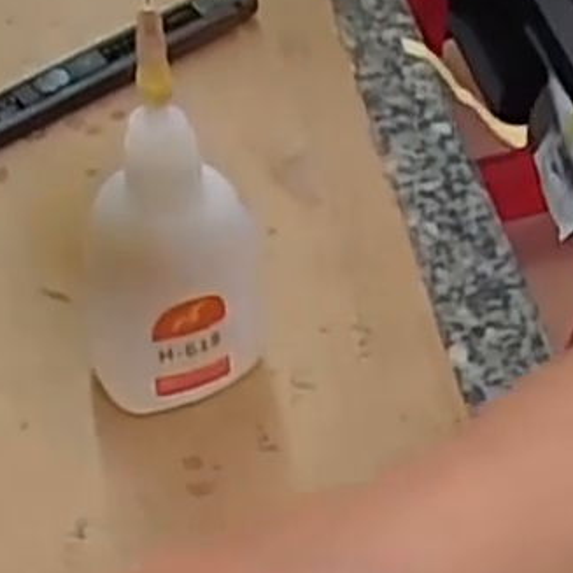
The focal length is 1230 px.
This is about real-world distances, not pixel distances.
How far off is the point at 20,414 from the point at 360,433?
0.085 metres

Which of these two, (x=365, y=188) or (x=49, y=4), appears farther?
(x=49, y=4)

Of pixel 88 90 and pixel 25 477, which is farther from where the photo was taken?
pixel 88 90

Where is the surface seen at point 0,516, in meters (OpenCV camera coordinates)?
(-0.067, 0.054, 0.288)

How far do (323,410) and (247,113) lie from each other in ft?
0.354

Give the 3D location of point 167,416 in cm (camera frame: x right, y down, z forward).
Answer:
(-3.0, 3.2, 30.7)

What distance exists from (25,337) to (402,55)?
0.532 feet

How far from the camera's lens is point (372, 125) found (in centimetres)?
38.8

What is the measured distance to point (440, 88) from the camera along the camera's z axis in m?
0.401

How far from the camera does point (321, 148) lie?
0.377 metres

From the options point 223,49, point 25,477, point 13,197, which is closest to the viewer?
point 25,477

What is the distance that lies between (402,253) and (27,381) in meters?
0.112

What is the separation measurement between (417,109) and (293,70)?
41 millimetres

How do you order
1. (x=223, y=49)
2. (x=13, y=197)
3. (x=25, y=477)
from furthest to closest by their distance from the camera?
(x=223, y=49), (x=13, y=197), (x=25, y=477)

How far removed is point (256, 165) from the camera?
0.365 metres

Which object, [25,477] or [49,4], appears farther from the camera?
[49,4]

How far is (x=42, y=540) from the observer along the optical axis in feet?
0.931

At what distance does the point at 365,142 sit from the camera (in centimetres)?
38.1

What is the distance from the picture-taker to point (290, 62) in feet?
1.311

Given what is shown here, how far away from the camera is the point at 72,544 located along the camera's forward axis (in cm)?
28.3

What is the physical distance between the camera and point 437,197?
0.369 m

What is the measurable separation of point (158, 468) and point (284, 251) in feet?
0.263

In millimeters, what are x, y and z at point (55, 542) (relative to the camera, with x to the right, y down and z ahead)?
(-54, 59, 283)
